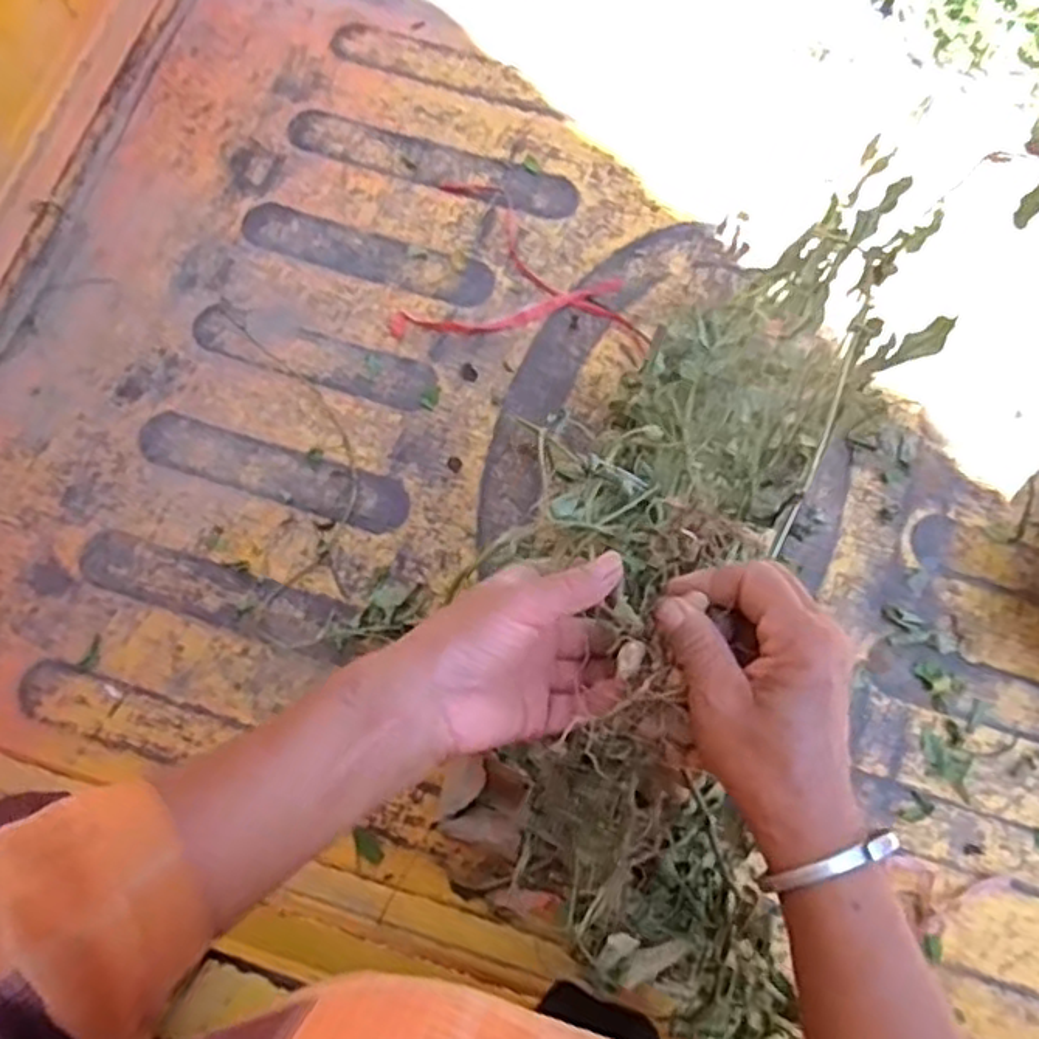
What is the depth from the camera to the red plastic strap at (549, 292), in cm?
88.7
